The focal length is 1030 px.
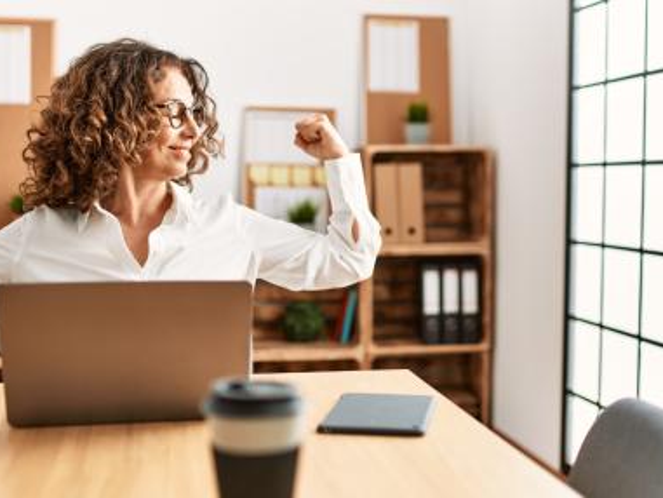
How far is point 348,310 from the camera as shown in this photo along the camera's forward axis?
451 cm

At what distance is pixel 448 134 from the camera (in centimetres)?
465

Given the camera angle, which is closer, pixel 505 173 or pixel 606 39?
pixel 606 39

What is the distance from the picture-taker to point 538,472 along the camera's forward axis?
139cm

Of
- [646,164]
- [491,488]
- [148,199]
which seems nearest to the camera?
[491,488]

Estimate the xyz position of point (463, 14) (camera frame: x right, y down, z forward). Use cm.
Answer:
(61, -108, 473)

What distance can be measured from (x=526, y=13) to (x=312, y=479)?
3170 millimetres

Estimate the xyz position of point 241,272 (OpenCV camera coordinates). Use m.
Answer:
(-0.20, 0.05, 2.33)

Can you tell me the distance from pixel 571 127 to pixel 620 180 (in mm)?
393

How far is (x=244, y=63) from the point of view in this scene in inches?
179

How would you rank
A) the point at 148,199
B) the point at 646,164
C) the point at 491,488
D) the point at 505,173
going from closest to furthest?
the point at 491,488 < the point at 148,199 < the point at 646,164 < the point at 505,173

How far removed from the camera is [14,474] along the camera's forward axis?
4.66 feet

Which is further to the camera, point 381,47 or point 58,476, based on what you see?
point 381,47

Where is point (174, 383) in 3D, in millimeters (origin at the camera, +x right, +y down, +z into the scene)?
(-237, 205, 1583)

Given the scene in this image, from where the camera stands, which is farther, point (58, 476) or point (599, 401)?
point (599, 401)

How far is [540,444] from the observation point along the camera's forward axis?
409 cm

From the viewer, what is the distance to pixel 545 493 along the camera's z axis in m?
1.30

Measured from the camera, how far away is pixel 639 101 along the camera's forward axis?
11.1ft

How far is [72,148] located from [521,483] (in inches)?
50.1

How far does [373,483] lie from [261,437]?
56 cm

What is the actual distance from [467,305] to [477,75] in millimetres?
1050

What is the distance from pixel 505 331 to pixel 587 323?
0.73 m

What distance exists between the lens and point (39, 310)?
4.96 ft
